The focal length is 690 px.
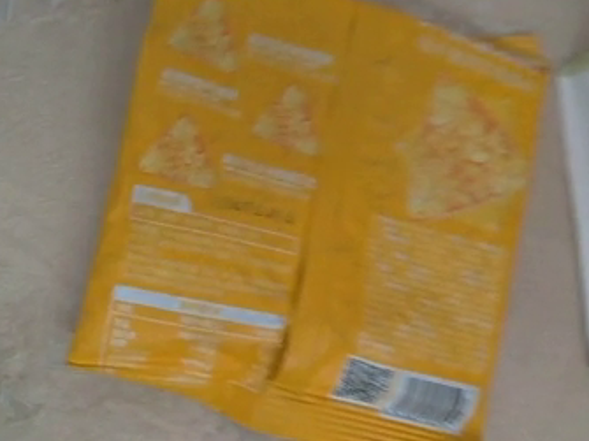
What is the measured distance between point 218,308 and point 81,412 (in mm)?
52

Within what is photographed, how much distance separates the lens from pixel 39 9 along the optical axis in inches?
8.32

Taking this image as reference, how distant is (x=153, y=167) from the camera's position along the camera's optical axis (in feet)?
0.619

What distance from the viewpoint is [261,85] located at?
20.3 cm

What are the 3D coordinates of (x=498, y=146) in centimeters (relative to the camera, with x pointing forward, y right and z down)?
(22.0, 6.6, -2.4)

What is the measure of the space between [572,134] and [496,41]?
0.043 m

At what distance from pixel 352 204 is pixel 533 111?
7.3cm

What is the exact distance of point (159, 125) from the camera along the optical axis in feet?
0.626

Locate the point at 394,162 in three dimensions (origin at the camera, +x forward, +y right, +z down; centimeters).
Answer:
(21.3, 3.1, -1.8)

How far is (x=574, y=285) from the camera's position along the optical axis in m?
0.238

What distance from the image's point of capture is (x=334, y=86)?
20.8 centimetres

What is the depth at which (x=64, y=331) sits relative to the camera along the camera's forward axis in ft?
0.656

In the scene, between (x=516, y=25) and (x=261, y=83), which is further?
(x=516, y=25)

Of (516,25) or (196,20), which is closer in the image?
(196,20)

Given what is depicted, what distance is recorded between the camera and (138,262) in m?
0.186

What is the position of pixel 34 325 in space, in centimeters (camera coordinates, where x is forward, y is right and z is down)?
(19.8, -7.5, 3.1)

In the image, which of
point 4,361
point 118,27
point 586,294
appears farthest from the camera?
point 586,294

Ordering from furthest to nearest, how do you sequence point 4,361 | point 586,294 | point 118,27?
point 586,294 > point 118,27 > point 4,361

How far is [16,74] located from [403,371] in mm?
146

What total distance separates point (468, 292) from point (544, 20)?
0.107m

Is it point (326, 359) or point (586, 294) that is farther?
point (586, 294)

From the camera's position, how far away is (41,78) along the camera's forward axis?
209 millimetres
